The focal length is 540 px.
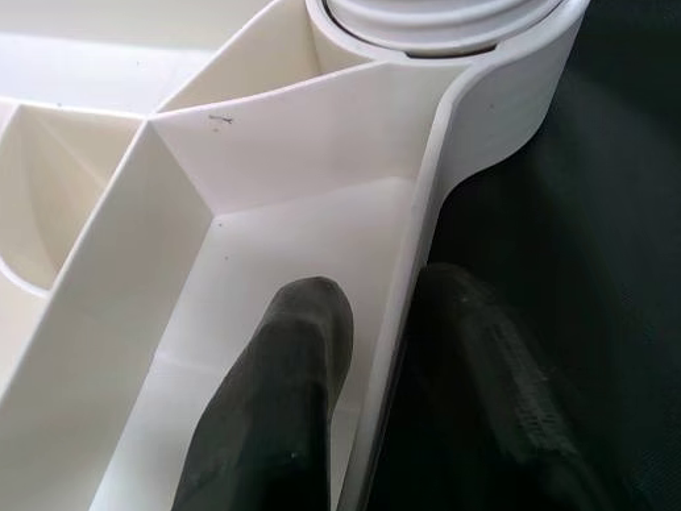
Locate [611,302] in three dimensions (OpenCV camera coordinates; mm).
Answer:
(57, 10, 114)

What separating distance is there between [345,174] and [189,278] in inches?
2.02

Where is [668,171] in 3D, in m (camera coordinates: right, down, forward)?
(0.077, -0.020, 0.127)

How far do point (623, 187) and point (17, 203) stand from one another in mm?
150

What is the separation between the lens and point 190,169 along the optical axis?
0.461ft

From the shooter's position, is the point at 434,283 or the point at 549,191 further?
the point at 549,191

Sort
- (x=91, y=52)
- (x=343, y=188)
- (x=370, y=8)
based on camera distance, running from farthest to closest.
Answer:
1. (x=91, y=52)
2. (x=343, y=188)
3. (x=370, y=8)

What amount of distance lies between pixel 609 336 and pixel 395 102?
0.218ft

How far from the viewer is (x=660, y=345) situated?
4.21 inches

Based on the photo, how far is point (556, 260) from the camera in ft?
0.396

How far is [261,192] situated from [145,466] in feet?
0.244

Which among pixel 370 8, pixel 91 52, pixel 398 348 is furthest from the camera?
pixel 91 52

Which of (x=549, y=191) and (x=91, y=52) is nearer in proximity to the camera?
(x=549, y=191)

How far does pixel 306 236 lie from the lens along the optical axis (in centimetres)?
14.0

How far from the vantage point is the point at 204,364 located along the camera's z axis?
0.129m

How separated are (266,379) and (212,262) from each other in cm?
8.8

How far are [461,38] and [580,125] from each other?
0.167 feet

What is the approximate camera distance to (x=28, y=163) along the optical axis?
140mm

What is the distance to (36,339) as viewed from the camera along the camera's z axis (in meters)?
0.098

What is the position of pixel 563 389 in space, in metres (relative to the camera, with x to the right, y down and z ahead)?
(0.026, 0.015, 0.062)

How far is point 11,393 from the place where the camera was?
0.094 metres

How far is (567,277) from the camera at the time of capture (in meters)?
0.118

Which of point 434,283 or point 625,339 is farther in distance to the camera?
point 625,339
